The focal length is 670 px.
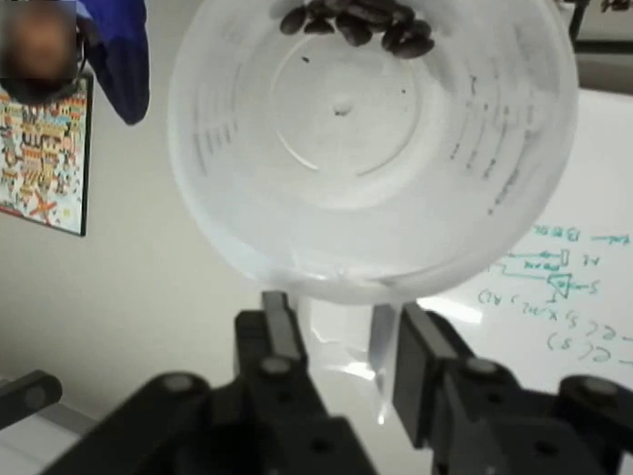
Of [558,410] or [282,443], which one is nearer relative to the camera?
[282,443]

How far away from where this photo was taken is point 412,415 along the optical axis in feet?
0.482

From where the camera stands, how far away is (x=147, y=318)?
205.8cm

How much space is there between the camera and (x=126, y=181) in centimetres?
196.5

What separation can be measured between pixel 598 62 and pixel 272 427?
156.2 centimetres

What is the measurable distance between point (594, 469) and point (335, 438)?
3.6 centimetres

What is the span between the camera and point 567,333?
5.303ft

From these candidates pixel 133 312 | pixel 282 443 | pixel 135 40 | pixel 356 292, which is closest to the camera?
pixel 282 443

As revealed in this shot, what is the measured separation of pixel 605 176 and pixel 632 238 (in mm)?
145

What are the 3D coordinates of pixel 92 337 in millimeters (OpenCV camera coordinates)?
(-741, 331, 2125)

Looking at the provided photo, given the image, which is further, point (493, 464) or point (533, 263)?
point (533, 263)

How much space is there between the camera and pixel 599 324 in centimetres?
159.3

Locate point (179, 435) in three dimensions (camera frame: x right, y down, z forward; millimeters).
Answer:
(-22, 32, 106)

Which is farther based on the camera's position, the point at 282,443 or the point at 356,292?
the point at 356,292

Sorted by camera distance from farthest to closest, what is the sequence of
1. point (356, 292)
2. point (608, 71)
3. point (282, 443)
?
point (608, 71)
point (356, 292)
point (282, 443)

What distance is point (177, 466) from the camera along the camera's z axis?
113 mm

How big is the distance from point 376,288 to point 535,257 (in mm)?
1505

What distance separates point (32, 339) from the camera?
7.188 feet

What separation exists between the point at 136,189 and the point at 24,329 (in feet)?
2.299

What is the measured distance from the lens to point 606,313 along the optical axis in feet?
5.193

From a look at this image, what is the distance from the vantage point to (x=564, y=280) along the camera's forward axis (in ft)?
5.210

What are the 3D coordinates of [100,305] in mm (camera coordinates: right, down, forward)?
(-700, 220, 2089)

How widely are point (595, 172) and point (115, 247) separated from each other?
1.319m
